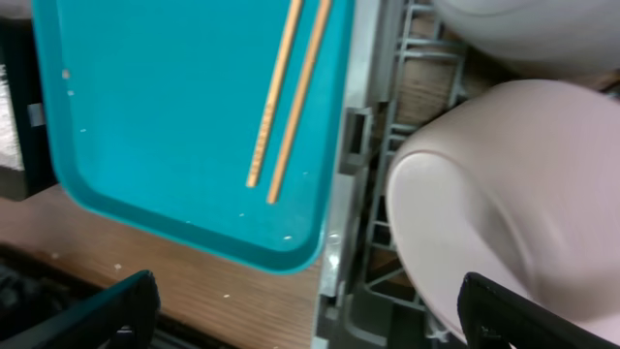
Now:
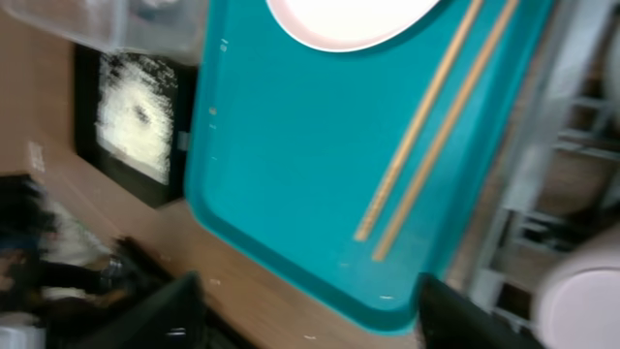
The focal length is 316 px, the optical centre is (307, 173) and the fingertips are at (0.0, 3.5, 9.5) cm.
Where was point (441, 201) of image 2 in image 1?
[319, 130]
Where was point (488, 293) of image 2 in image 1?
[347, 198]
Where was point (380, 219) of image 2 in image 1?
[267, 161]
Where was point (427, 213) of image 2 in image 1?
[309, 146]
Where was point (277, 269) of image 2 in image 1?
[177, 235]
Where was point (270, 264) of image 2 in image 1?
[169, 232]
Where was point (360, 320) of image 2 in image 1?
[269, 265]
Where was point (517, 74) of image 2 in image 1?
out of view
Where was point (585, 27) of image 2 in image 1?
out of view
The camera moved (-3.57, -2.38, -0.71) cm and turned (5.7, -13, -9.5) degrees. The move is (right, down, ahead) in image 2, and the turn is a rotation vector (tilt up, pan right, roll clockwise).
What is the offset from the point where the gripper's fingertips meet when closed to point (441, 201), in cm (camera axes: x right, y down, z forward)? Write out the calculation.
Match in image 1: (319, 130)
Lens distortion: small
Without the rotation = (319, 130) rotated by (-5.7, 13, 9.5) degrees = (397, 169)
Parallax in x = 397 − 441 = -44 px
Pixels from centre = 397 − 307 = 90 px
Depth = (focal length × move right − pixels from centre × move ahead) ÷ parallax = (316 × (-3.57) − 90 × (-0.71)) ÷ (-44) = (-1128.12 − (-63.9)) ÷ (-44) = -1064.22 ÷ (-44) = 24.2 cm
Right of the camera = (x − centre x) × depth ÷ focal length = (441 − 307) × 24.2 ÷ 316 = 10.3 cm
Down from the camera = (y − centre y) × depth ÷ focal length = (201 − 173) × 24.2 ÷ 316 = 2.1 cm
Offset = (right, down, depth) − fingertips = (10.3, 2.1, 24.2) − (0.0, 3.5, 9.5) = (10.3, -1.4, 14.7) cm
Between the fingers? no
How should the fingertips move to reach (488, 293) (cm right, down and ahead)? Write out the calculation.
Match in image 1: (347, 198)
Lens distortion: small
Without the rotation = (347, 198) rotated by (-5.7, 13, 9.5) degrees = (416, 245)
Parallax in x = 416 − 488 = -72 px
Pixels from centre = 416 − 307 = 109 px
Depth = (focal length × move right − pixels from centre × move ahead) ÷ parallax = (316 × (-3.57) − 109 × (-0.71)) ÷ (-72) = (-1128.12 − (-77.39)) ÷ (-72) = -1050.73 ÷ (-72) = 14.6 cm
Right of the camera = (x − centre x) × depth ÷ focal length = (488 − 307) × 14.6 ÷ 316 = 8.4 cm
Down from the camera = (y − centre y) × depth ÷ focal length = (293 − 173) × 14.6 ÷ 316 = 5.5 cm
Offset = (right, down, depth) − fingertips = (8.4, 5.5, 14.6) − (0.0, 3.5, 9.5) = (8.4, 2.0, 5.1) cm
Between the fingers? no
